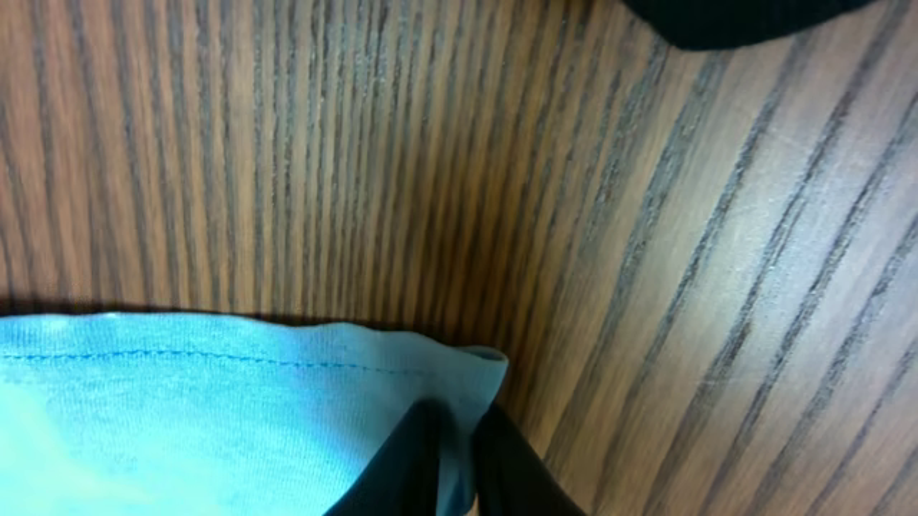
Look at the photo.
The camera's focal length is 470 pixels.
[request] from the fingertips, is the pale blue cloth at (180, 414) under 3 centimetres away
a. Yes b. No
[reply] b
